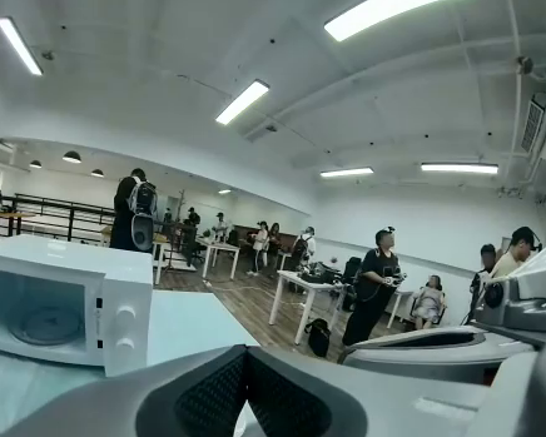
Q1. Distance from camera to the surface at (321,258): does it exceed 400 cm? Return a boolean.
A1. true

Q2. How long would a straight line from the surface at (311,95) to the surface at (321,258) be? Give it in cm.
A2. From the surface at (311,95) to the surface at (321,258) it is 439.5 cm.

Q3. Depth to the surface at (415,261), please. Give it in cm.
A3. The camera is separated from the surface at (415,261) by 381.5 cm.

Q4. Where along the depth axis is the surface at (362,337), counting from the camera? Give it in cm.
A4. The depth of the surface at (362,337) is 207.4 cm.

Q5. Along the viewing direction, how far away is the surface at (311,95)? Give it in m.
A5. The depth of the surface at (311,95) is 2.960 m.

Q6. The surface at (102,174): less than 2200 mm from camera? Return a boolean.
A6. false

